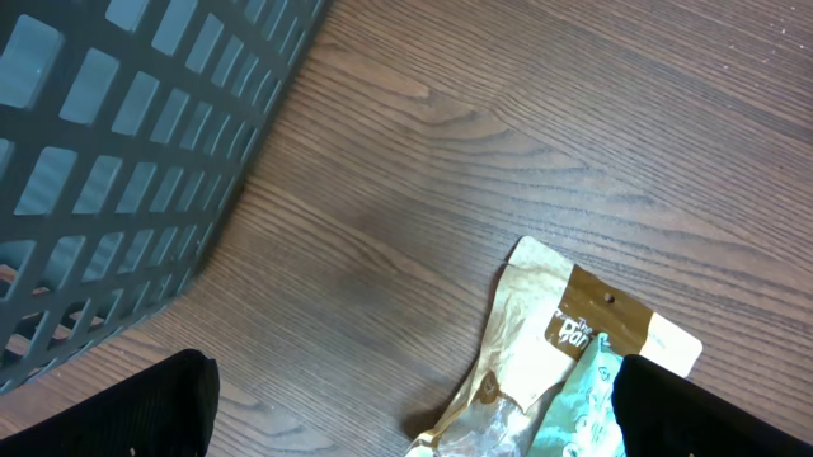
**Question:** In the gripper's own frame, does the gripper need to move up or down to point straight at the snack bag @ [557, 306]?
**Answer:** down

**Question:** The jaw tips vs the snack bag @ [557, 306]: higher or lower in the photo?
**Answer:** lower

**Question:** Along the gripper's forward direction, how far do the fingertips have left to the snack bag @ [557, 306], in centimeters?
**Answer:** 18.0 centimeters

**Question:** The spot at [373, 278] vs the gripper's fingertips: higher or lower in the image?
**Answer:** higher

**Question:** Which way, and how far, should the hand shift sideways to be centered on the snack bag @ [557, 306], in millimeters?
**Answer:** 111 millimeters to the right

